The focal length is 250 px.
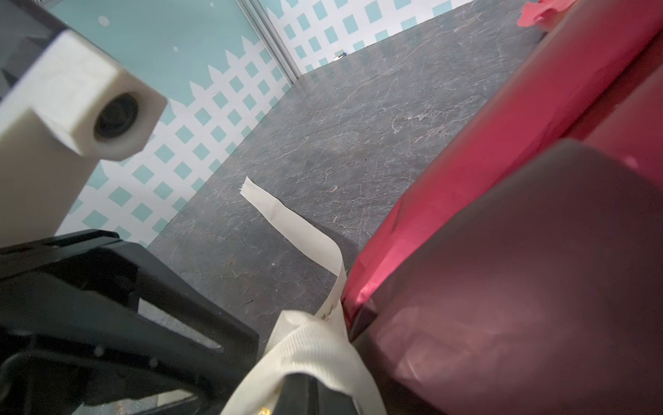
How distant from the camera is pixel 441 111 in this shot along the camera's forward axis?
24.0 centimetres

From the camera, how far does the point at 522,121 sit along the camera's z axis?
10.4 centimetres

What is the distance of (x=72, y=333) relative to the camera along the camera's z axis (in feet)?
0.225

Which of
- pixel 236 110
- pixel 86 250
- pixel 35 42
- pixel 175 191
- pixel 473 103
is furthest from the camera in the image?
pixel 236 110

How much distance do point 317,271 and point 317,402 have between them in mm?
135

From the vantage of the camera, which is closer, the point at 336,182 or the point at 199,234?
the point at 336,182

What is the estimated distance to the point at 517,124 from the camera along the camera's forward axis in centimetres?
10.4

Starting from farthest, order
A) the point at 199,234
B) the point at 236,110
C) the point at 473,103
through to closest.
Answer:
the point at 236,110 → the point at 199,234 → the point at 473,103

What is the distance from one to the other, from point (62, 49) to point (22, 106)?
2.0 cm

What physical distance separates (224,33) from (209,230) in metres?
0.492

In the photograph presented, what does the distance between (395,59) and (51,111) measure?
1.305ft

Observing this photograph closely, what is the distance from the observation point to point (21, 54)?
0.066 meters

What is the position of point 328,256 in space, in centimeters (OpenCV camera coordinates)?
(-0.3, 3.6, 20.1)

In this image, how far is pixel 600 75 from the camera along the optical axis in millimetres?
97

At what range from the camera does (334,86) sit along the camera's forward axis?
0.449 metres

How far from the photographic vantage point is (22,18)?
6.5 cm

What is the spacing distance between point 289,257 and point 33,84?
0.183m

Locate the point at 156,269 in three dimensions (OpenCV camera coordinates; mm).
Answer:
(-80, 26, 111)

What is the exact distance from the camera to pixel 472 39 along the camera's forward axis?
289 mm

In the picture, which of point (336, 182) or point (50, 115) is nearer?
point (50, 115)

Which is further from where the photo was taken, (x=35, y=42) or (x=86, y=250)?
(x=86, y=250)

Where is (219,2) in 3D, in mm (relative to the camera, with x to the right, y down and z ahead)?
(-268, -460, 570)

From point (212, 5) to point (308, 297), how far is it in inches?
26.93
